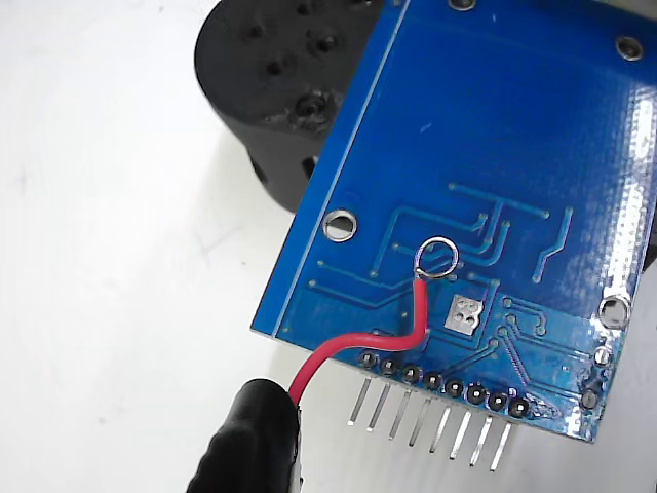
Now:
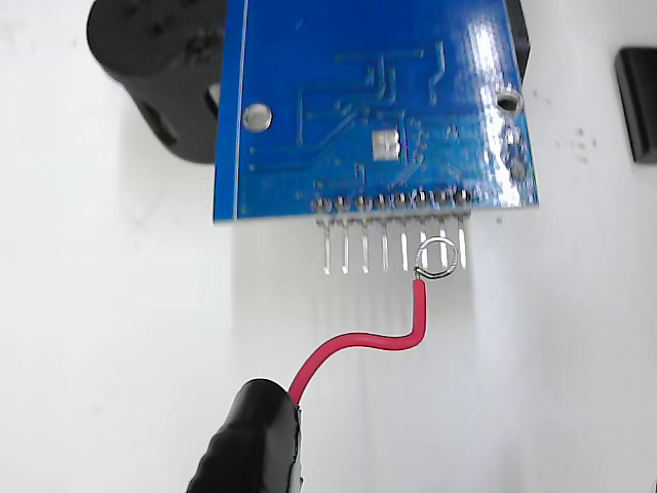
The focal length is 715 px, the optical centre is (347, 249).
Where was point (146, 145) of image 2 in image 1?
[241, 168]
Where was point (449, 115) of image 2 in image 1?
[544, 306]
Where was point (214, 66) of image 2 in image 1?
[317, 139]
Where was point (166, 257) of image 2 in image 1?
[221, 297]
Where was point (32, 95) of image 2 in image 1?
[144, 63]
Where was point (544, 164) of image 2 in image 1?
[638, 344]
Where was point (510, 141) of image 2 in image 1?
[597, 360]
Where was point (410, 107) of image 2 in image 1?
[508, 278]
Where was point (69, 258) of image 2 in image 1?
[124, 256]
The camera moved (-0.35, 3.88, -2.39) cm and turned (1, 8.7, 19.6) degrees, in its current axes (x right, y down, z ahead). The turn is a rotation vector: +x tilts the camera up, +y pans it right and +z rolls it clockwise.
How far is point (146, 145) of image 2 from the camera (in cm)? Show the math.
Same point in image 1: (241, 168)
Lens distortion: too large to triangulate
Estimated depth ≈ 28.1 cm
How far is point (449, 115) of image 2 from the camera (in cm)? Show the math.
Same point in image 1: (544, 306)
Lens distortion: too large to triangulate
Estimated depth ≈ 18.4 cm
